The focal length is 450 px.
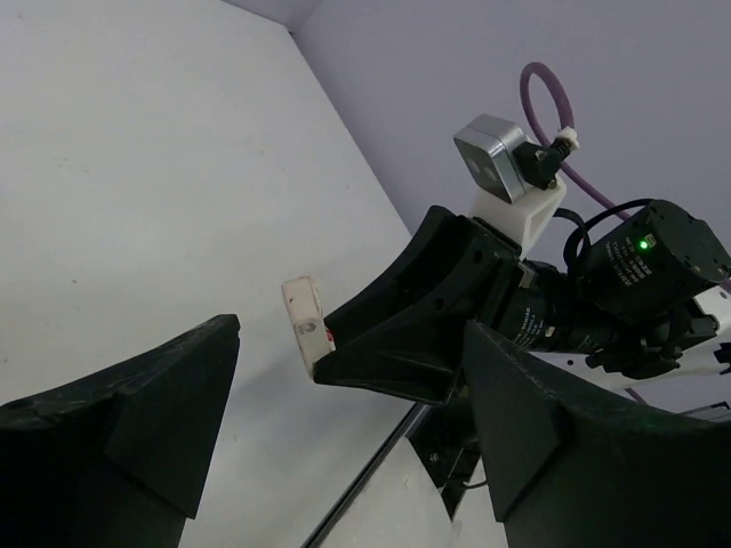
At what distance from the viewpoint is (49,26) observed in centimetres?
43.2

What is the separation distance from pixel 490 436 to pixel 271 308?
39.6 centimetres

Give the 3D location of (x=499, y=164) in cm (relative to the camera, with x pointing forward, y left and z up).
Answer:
(23.5, -7.0, 5.9)

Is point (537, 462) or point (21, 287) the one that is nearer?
point (537, 462)

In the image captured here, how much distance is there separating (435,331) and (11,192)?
330 millimetres

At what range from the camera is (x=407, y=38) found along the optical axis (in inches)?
31.53

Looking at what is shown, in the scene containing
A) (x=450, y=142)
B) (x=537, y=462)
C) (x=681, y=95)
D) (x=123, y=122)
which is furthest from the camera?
(x=450, y=142)

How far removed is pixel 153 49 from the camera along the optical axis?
53.4 centimetres

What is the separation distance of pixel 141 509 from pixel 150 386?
2.4 cm

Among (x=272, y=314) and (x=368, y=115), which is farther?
(x=368, y=115)

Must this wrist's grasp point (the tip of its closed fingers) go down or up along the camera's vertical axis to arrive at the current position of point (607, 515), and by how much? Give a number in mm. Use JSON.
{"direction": "down", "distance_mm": 17}

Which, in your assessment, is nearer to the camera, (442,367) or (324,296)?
(442,367)

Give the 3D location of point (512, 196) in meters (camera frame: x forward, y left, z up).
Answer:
(0.246, -0.081, 0.045)

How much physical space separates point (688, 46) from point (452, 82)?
1.118 ft

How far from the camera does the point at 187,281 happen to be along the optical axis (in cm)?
41.8

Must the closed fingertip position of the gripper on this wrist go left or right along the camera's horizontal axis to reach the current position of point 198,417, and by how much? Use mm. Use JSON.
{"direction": "left", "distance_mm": 37}

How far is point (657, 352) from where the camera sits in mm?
308

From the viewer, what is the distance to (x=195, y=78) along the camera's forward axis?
1.879ft

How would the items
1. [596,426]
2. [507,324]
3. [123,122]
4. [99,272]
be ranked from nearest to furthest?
[596,426], [507,324], [99,272], [123,122]

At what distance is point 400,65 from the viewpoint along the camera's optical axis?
817mm

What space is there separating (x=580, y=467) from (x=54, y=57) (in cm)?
53.6

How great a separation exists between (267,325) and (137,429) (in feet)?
1.28

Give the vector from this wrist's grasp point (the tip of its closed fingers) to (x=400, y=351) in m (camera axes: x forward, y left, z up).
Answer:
(0.104, -0.026, -0.024)

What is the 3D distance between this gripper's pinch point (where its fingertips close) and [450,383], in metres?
0.14

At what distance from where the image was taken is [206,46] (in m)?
0.62

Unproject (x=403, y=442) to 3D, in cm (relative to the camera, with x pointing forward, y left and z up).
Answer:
(54.5, -4.7, -20.0)

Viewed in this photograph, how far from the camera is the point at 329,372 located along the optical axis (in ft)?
0.82
